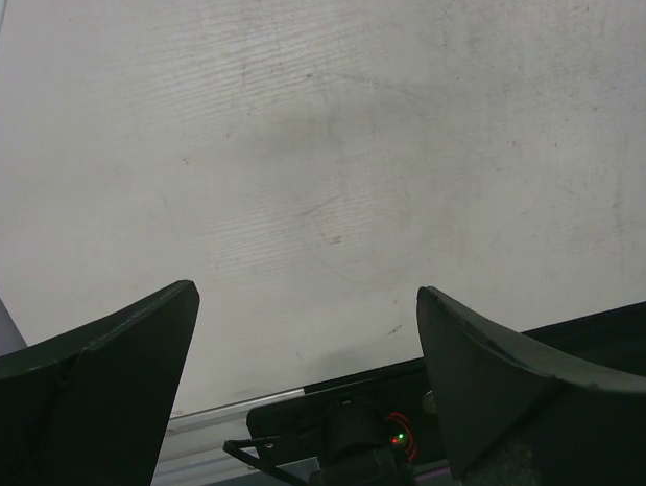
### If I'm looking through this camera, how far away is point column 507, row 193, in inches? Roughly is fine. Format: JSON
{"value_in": 14}

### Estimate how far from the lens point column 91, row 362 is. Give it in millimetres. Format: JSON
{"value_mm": 82}

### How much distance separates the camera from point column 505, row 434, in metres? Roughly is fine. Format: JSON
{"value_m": 0.08}

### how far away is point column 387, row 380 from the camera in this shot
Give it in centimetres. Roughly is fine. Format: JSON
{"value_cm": 40}

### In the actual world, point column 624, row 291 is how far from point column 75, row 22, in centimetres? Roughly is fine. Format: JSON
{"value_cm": 51}

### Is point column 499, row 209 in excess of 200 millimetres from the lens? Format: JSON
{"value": true}

